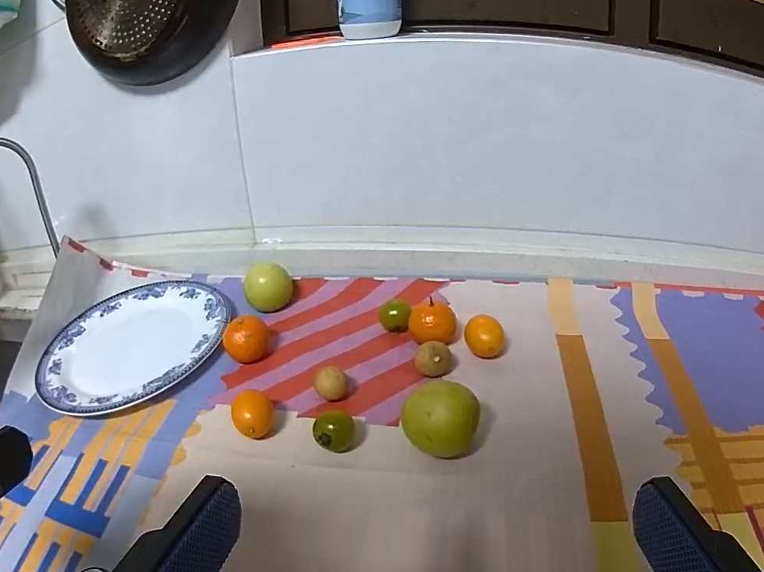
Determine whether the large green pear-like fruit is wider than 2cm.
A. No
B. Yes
B. Yes

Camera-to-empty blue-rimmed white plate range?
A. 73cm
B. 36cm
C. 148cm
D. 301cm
B. 36cm

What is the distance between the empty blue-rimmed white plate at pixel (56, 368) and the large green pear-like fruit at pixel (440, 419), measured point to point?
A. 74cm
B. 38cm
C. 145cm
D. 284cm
B. 38cm

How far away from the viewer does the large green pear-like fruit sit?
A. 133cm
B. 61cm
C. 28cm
C. 28cm

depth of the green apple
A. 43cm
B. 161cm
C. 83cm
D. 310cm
A. 43cm

